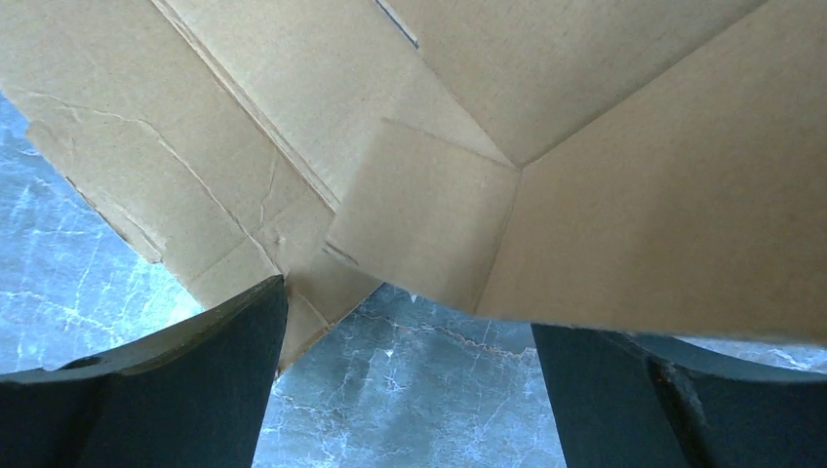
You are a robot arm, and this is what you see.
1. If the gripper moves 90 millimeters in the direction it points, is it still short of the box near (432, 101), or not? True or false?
false
